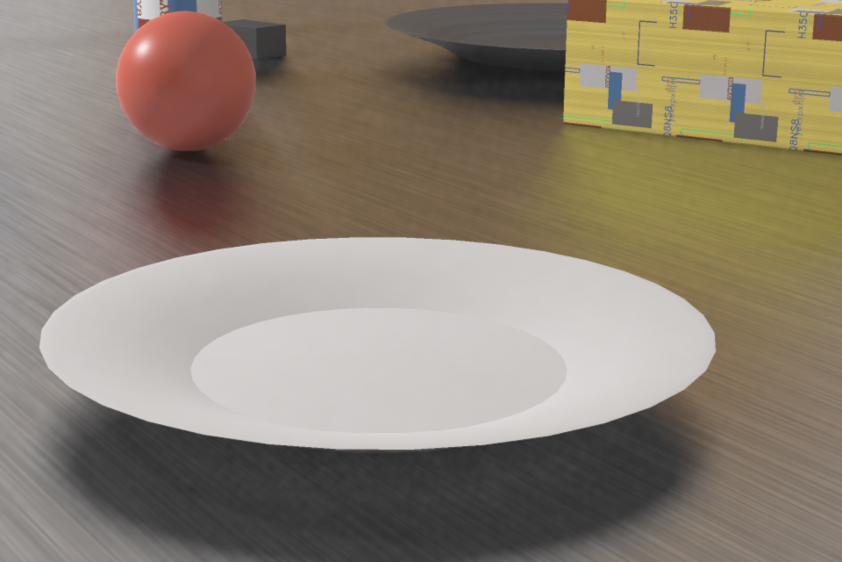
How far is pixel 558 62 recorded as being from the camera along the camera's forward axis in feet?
3.281

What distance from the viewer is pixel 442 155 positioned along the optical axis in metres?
0.759

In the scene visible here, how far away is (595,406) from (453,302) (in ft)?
0.382

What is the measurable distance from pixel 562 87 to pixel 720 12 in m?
0.187

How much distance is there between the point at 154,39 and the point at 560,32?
497 millimetres

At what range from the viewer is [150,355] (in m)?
0.447

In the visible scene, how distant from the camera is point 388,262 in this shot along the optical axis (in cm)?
52.9

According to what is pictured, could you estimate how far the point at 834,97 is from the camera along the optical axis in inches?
30.10

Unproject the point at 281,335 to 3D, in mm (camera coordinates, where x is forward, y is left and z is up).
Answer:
(481, 43, -17)

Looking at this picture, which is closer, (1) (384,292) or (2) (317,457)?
(2) (317,457)

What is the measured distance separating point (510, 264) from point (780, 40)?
0.310m

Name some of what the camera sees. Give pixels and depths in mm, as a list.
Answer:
- ball (186, 81): 724 mm
- block (260, 38): 1051 mm

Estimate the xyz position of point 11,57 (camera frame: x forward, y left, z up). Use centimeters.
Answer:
(105.1, 27.4, 14.9)

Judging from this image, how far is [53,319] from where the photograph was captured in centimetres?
45.2

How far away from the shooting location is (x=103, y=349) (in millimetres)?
440

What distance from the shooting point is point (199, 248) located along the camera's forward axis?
1.943ft

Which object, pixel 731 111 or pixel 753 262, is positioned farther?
pixel 731 111

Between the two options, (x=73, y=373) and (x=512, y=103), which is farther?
(x=512, y=103)
